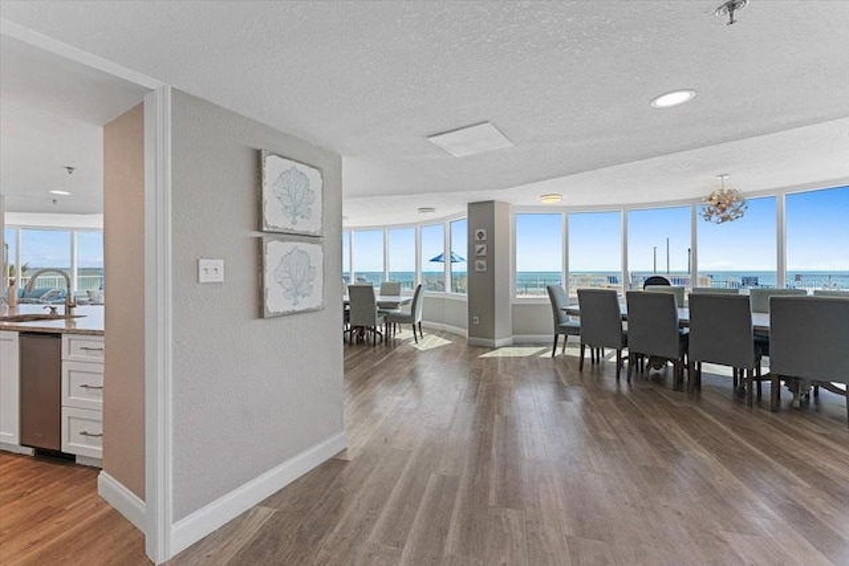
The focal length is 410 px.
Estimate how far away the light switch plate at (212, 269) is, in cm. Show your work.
Endpoints: (197, 271), (224, 271)
Real size ≈ 12.7 cm
Size in the image = 224 − 197 = 27 px
Distance = focal length × real size ÷ size in the image = 410 × 12.7 ÷ 27 = 192.9 cm
